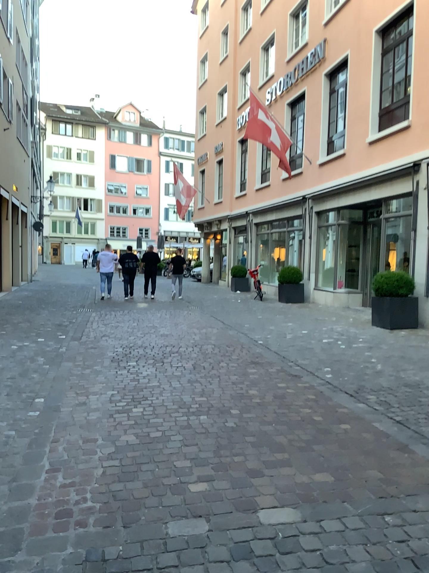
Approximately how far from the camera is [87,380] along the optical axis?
4930 millimetres

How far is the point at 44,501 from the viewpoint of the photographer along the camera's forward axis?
8.34ft

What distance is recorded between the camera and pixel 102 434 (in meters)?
3.45

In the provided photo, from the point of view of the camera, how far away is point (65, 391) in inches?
179

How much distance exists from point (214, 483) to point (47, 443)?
52.1 inches

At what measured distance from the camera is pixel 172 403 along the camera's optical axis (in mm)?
4215

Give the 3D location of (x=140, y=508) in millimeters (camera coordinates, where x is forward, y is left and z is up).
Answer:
(2447, 375, -1170)

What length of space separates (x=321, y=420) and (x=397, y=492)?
1.19 metres

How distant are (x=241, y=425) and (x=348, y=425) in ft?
2.77

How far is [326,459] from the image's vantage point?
3.05 m

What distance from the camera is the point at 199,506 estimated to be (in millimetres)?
2457

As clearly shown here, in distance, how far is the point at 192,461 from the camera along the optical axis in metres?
2.99

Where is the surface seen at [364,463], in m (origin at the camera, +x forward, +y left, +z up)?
(3.00, -0.95, -1.15)

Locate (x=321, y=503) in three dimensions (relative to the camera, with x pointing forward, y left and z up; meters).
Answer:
(2.48, -0.56, -1.16)

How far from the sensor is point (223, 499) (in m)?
2.52
